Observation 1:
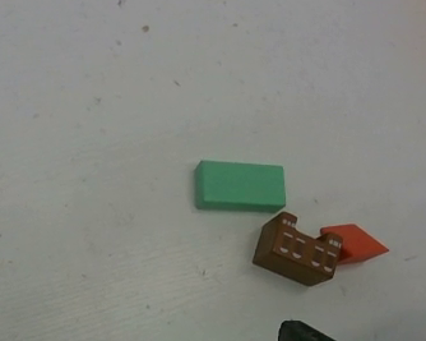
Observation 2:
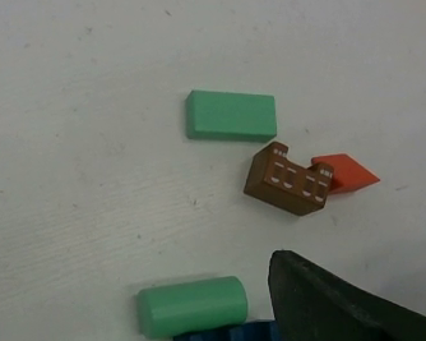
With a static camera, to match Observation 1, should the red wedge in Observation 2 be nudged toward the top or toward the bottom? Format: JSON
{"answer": "toward the bottom"}
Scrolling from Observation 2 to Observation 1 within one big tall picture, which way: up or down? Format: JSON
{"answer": "up"}
